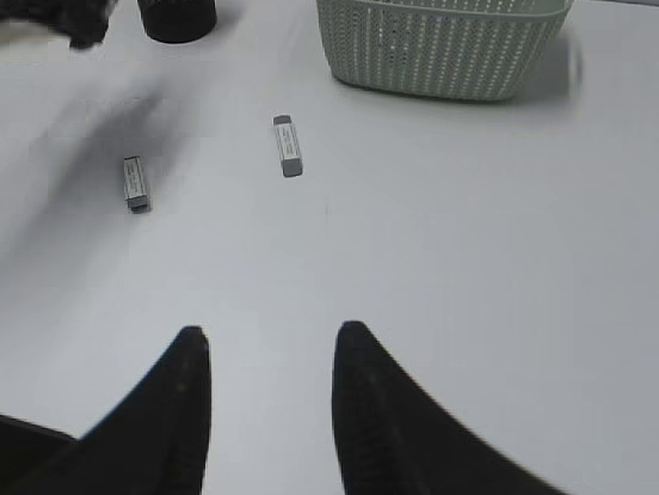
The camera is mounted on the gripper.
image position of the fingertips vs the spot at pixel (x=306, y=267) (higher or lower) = lower
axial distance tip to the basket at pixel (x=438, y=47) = 37 centimeters
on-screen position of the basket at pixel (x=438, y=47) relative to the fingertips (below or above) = above
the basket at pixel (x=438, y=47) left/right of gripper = right
